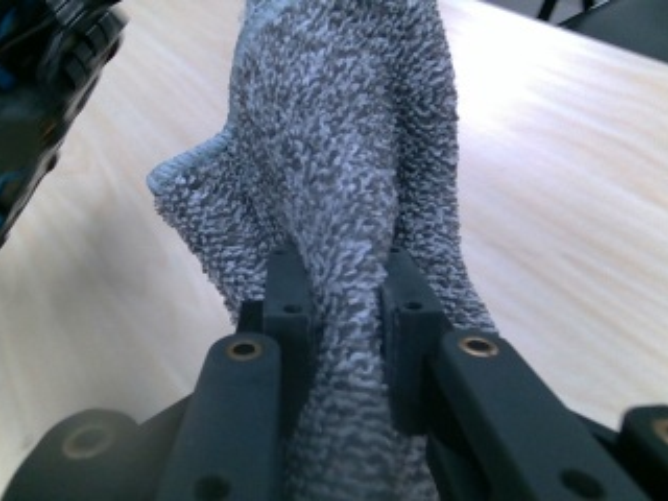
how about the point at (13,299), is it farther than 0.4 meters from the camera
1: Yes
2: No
2

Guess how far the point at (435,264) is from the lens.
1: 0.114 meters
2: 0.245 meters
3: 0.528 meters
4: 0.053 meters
1

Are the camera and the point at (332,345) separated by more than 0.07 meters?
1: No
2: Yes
2

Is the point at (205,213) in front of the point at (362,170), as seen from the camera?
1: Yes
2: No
2

